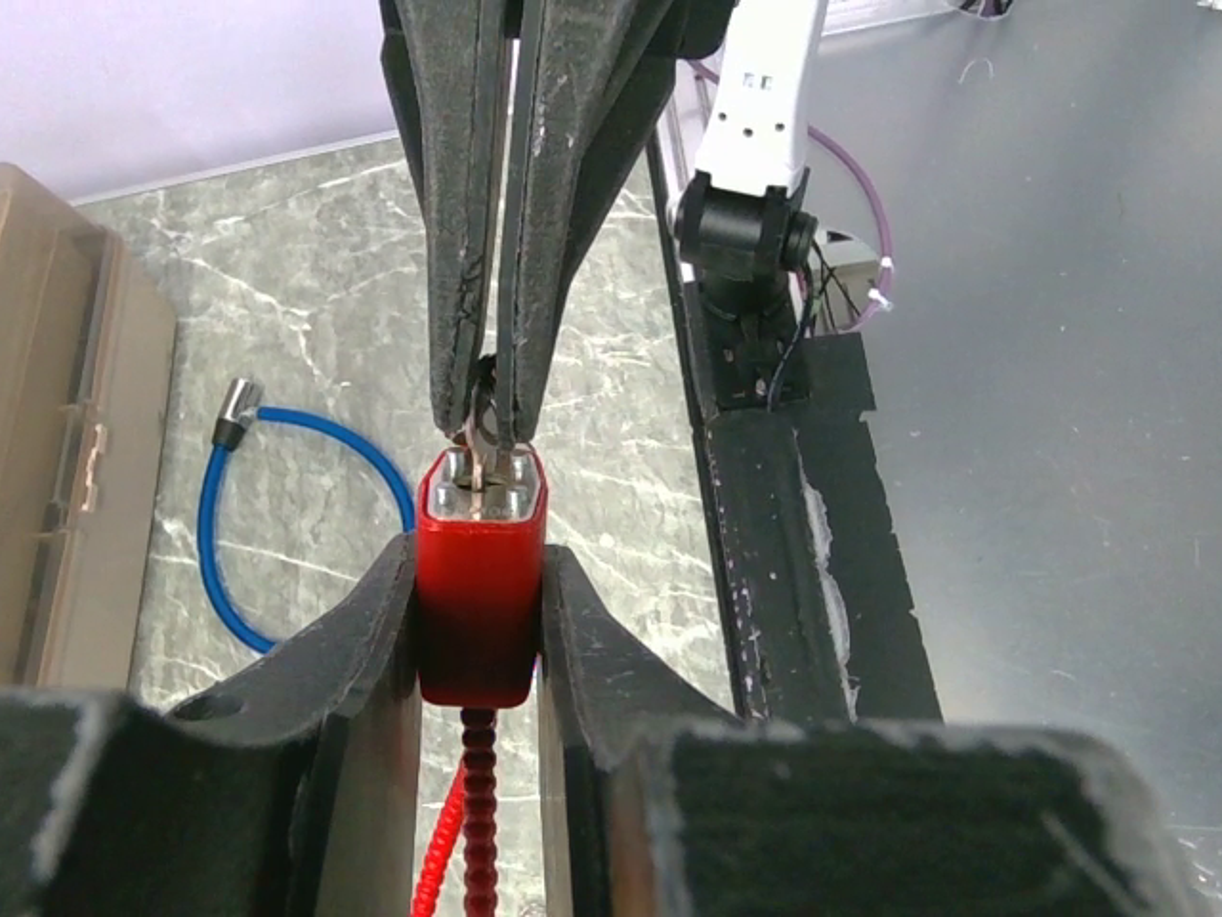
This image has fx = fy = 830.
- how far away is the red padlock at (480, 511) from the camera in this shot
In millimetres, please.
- Approximately 118 millimetres.
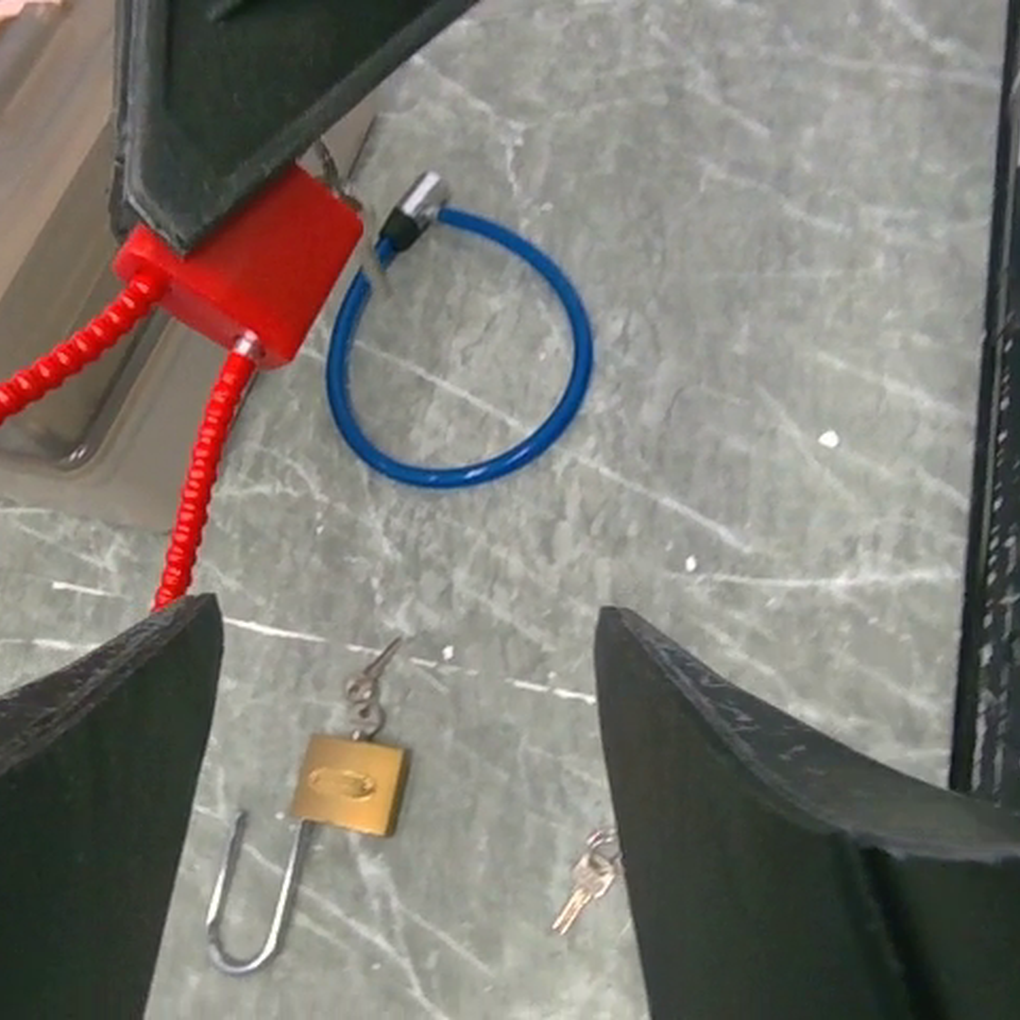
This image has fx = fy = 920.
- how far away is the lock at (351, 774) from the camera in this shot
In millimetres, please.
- Approximately 487 millimetres.
